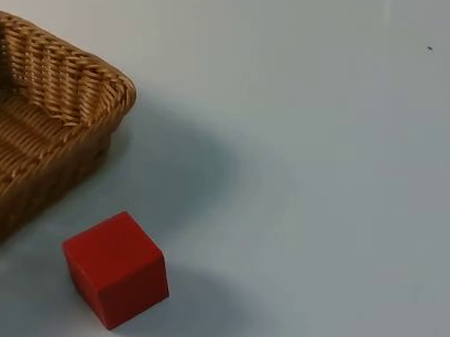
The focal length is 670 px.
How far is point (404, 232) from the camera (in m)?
0.503
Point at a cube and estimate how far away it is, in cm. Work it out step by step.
Location: (116, 263)
Edge pixels: (94, 227), (142, 311)
Size in pixels = sqrt((142 - 94)**2 + (311 - 227)**2) = 97 px
True size ~ 6.5 cm
Depth = focal length * true size / size in pixels = 670 * 6.5 / 97 = 44.9 cm
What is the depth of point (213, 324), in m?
0.452
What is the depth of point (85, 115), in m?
0.564
